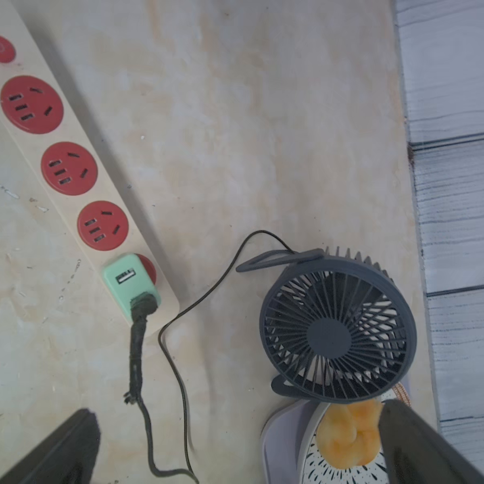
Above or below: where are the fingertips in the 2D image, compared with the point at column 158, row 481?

above

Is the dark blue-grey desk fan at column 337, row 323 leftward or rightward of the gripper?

right

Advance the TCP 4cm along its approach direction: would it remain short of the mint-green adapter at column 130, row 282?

yep

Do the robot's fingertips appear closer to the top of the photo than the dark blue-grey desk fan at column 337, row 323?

nope

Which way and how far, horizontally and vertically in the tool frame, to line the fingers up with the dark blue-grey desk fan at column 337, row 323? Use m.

0.092m right / 0.062m down

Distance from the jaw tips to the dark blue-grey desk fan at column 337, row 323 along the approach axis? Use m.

approximately 0.121m

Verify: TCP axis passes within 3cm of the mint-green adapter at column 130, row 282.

nope

